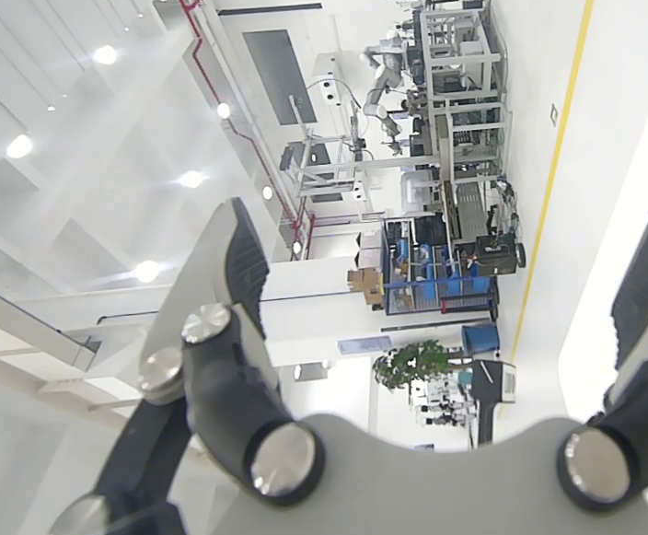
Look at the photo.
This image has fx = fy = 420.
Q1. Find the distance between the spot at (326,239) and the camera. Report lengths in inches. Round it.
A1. The spot at (326,239) sits about 283in away.

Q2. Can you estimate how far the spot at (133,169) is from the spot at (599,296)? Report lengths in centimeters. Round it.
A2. Somewhere around 553cm.

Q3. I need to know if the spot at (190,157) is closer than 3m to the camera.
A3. No.

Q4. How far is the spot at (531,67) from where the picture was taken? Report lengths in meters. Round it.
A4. Depth: 2.61m.

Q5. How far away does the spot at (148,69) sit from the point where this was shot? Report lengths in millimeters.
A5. I'd estimate 4879mm.

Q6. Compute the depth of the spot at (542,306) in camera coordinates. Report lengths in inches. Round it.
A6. The depth is 128in.

